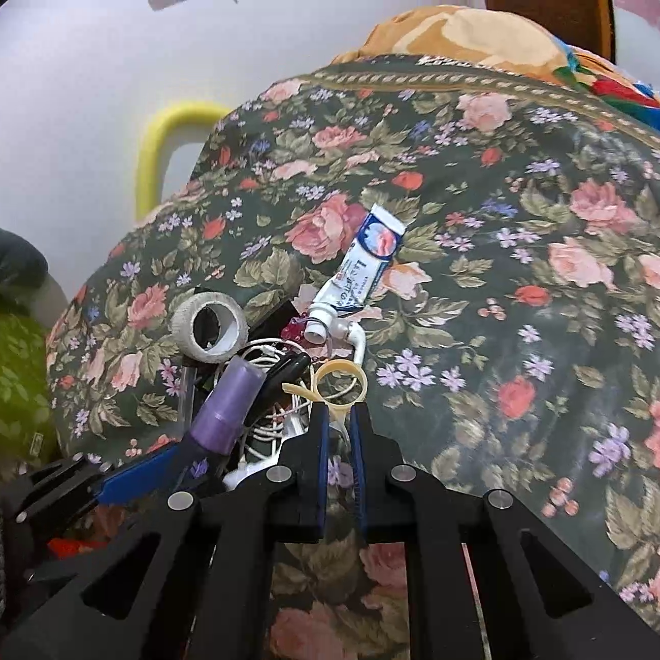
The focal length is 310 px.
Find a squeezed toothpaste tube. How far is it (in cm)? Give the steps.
Location: (377, 239)
Edges: (337, 269), (371, 291)
Size in the image = sqrt((371 - 337)^2 + (291 - 269)^2) = 40 px
Actual size: about 2.4 cm
Distance = focal length * actual size / size in the image = 310 * 2.4 / 40 = 18.6 cm
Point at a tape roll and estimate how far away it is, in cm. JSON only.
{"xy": [234, 331], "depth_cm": 15.7}
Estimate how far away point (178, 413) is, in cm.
17.3
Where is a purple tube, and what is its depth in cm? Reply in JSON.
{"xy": [217, 427], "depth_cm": 13.0}
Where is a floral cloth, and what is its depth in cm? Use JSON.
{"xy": [561, 301], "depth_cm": 14.4}
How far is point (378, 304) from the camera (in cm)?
18.2
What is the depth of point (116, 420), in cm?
16.2
